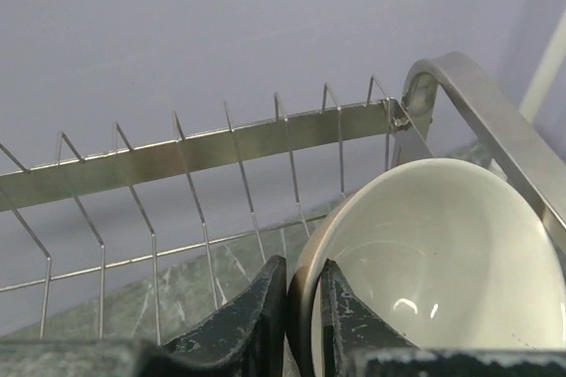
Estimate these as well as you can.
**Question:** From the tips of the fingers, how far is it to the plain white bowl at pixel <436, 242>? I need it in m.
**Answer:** roughly 0.059 metres

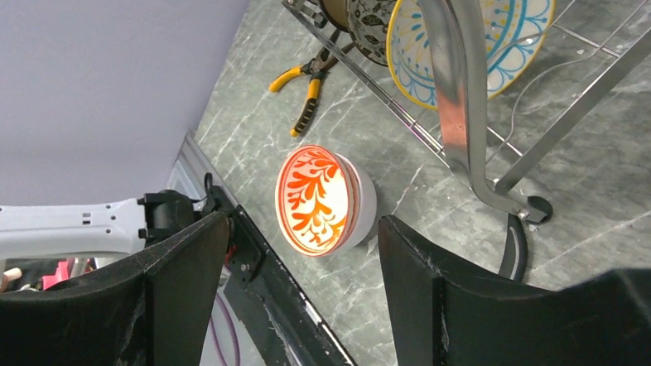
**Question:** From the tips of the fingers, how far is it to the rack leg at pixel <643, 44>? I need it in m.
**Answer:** roughly 0.223 metres

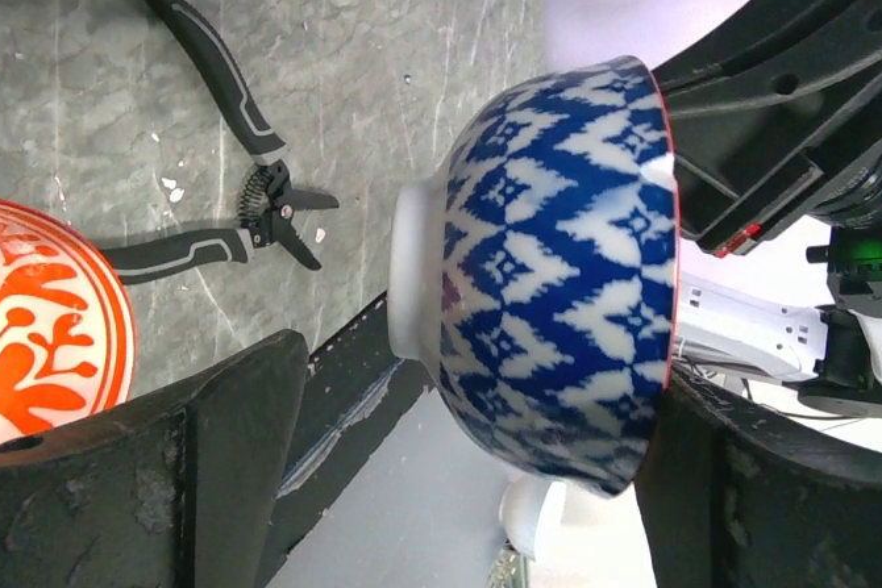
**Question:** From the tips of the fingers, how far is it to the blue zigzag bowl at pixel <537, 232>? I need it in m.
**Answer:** roughly 0.050 metres

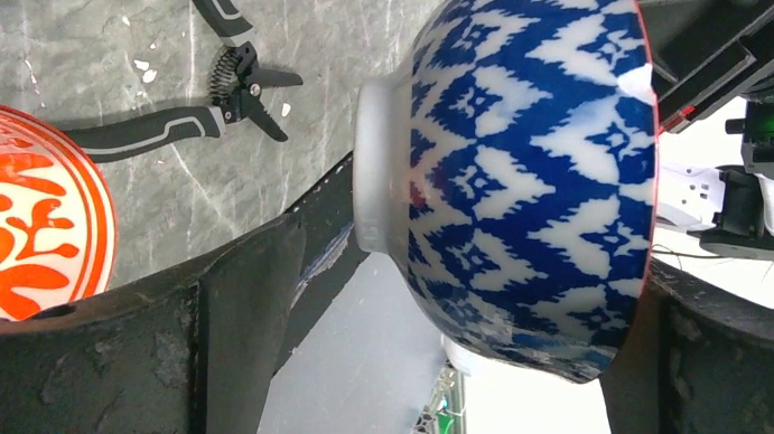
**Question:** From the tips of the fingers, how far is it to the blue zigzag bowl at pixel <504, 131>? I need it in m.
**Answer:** roughly 0.065 metres

